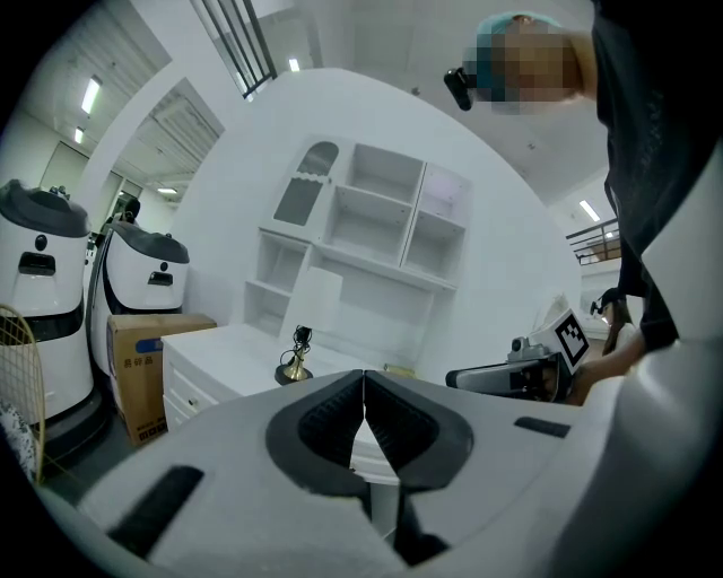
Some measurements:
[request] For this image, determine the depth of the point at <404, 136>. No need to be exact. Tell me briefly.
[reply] Maybe 105 cm.
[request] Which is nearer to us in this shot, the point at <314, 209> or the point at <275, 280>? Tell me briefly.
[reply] The point at <314, 209>, I think.
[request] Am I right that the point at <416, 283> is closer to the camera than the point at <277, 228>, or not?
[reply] no
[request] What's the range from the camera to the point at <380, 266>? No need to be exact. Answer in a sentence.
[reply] I'd say 78 cm.
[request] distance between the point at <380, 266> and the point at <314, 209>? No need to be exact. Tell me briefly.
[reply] About 41 cm.
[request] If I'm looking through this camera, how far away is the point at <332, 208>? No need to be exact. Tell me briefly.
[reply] Around 84 cm.
